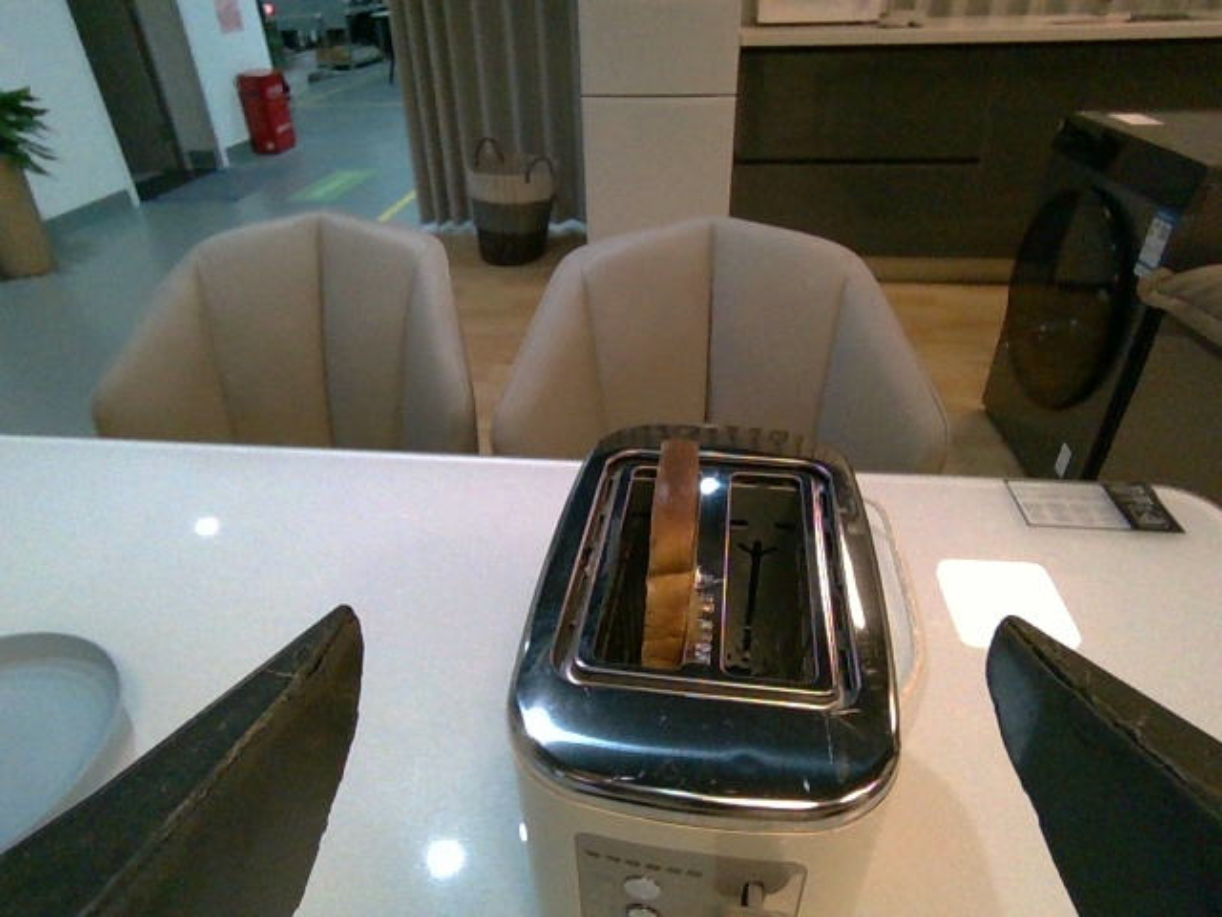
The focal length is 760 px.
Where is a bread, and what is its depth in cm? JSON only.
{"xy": [669, 551], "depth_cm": 31.5}
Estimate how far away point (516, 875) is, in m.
0.42
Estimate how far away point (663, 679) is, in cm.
29.3
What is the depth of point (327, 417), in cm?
101.0
